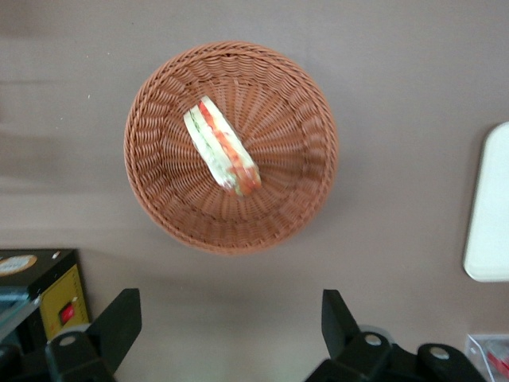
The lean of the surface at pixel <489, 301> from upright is 90°.
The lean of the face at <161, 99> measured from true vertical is 27°.
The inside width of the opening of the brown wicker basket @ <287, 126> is 275 mm.
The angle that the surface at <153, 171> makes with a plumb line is 27°.
